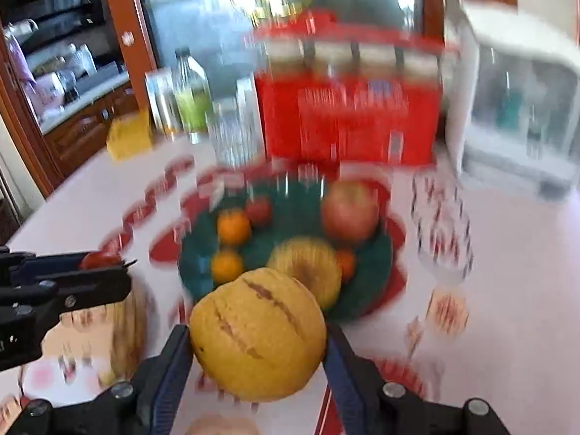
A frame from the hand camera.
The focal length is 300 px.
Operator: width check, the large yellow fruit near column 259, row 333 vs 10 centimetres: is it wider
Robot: no
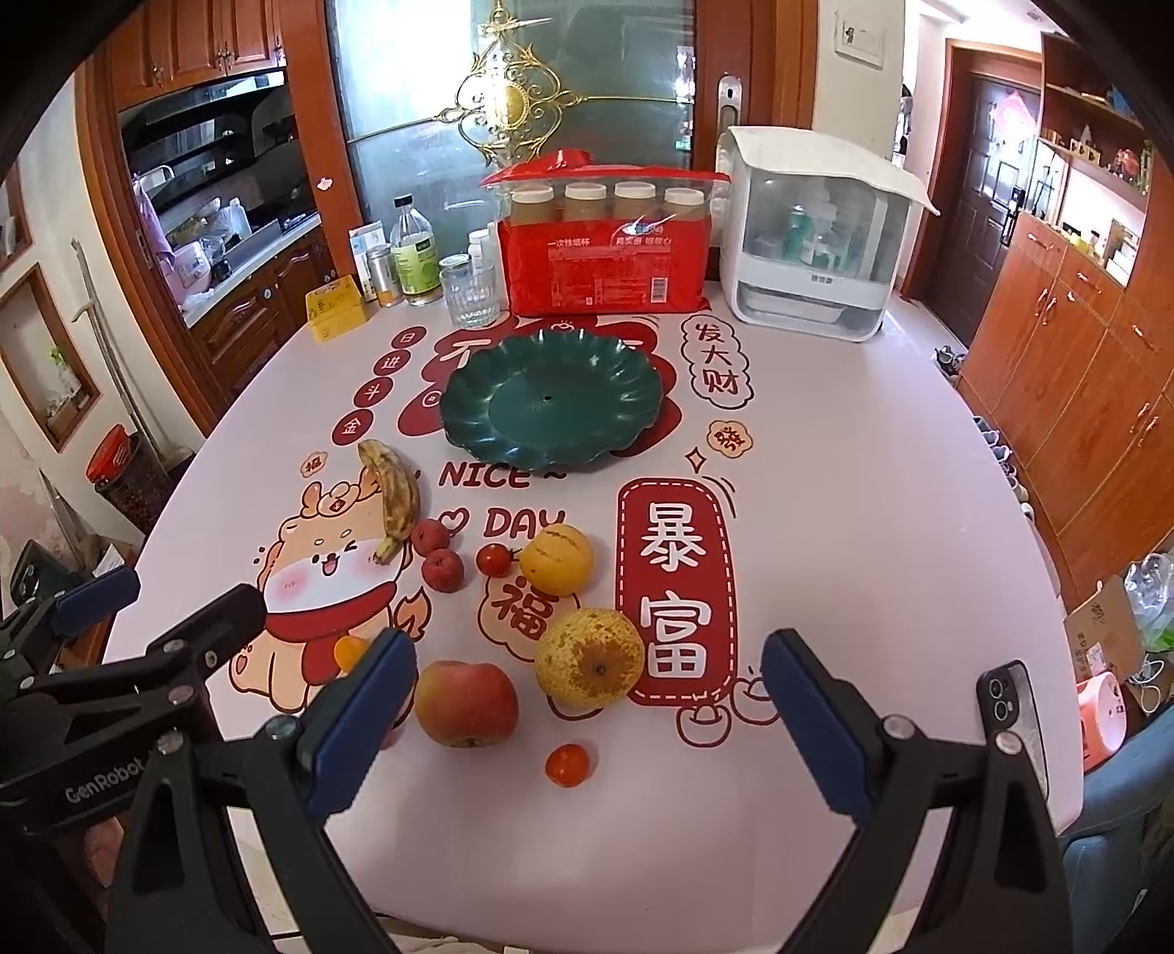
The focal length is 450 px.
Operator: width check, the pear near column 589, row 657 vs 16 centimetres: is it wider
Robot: no
